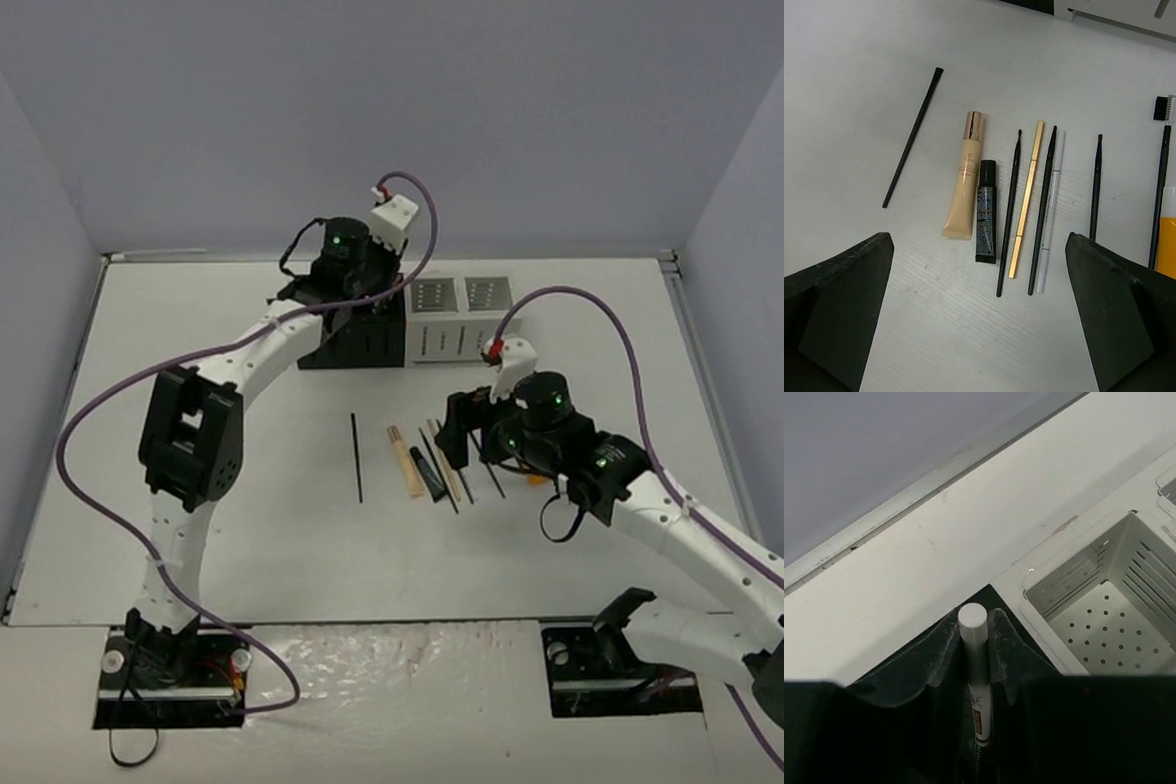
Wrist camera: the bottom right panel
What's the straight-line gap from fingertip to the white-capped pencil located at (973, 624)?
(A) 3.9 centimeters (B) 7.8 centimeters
A
